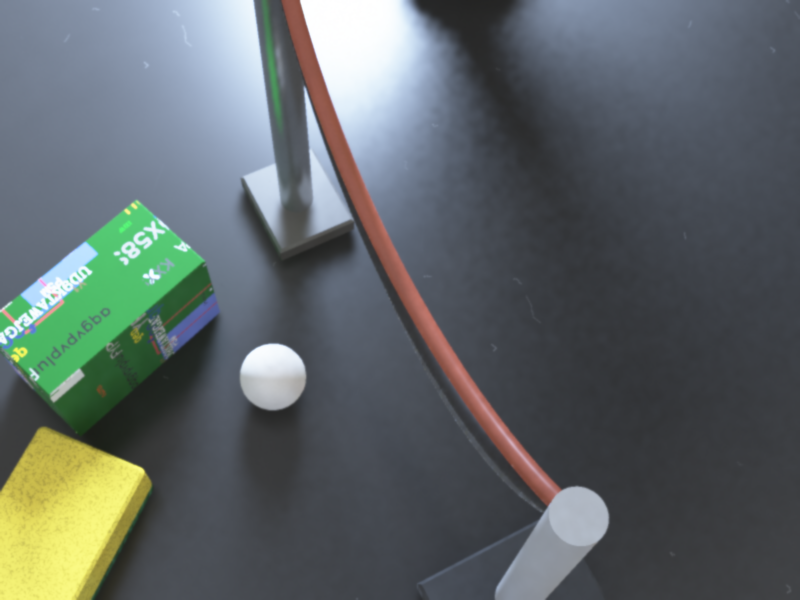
If I'm looking through this camera, how far away is the box at (x=107, y=316), in millimeters? No need to be exact.

640 millimetres.

Can you tell how far point (x=278, y=205) is from the camera, in millimeters? No need to be exact.

749 millimetres.

Tell which is farther away: the ball at (x=272, y=377) or point (x=790, y=201).

Point (x=790, y=201).

If I'm looking through this camera, how far away is point (x=509, y=469), in millimeters? No need to be exact.

514 millimetres.

I'd like the distance from the camera to point (x=112, y=471). Use millimeters. No need to be exact.

641 millimetres.

